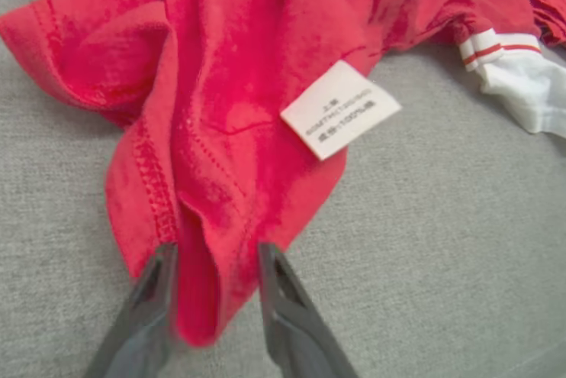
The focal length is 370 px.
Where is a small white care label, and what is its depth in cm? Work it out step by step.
Position in the image: (343, 104)
Opposite edges: (305, 143), (372, 82)
Size in pixels = sqrt((372 - 305)**2 + (143 - 82)**2) = 91 px
Real size ~ 2.6 cm
Depth = focal length * real size / size in pixels = 370 * 2.6 / 91 = 10.6 cm
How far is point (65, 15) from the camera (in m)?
0.10
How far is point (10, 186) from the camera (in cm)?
10.8
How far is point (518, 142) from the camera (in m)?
0.23
